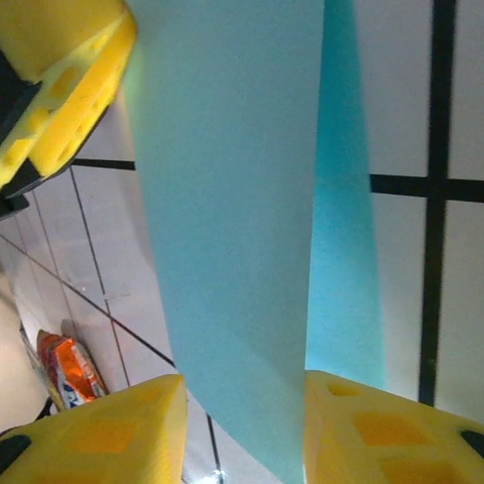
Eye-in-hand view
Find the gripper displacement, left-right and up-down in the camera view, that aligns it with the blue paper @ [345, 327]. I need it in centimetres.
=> 2.8cm to the right, 0.7cm up.
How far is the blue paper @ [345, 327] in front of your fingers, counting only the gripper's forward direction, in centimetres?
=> About 1.6cm.
